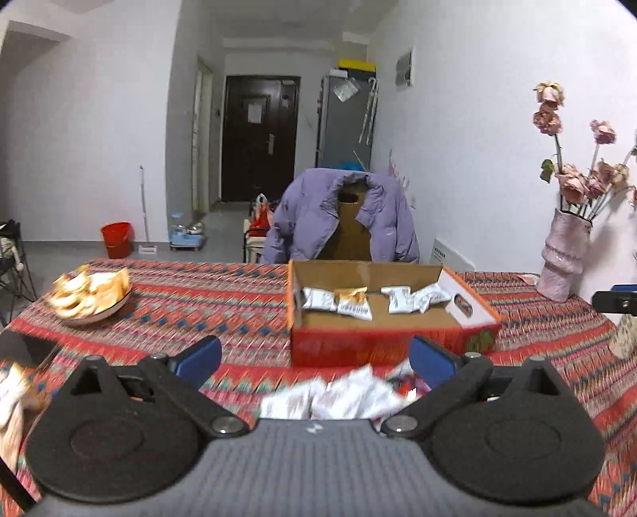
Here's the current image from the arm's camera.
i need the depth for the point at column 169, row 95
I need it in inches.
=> 82.9 in.
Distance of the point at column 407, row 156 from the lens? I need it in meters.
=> It's about 2.005 m away.
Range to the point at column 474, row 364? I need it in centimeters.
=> The camera is 8.6 cm from the point at column 474, row 364.
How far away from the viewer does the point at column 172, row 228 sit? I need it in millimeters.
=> Its depth is about 2664 mm.
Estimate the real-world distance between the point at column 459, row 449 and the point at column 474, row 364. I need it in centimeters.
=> About 4.7 cm, straight-line.
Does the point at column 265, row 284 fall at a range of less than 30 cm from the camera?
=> nope
